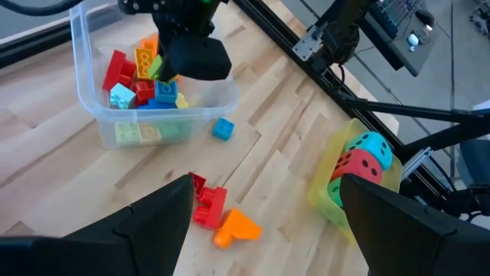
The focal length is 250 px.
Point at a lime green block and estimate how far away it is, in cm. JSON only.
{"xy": [126, 131], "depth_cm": 37.9}
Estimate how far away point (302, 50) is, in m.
0.700
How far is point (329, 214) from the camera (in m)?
0.508
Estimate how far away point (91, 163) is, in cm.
35.8
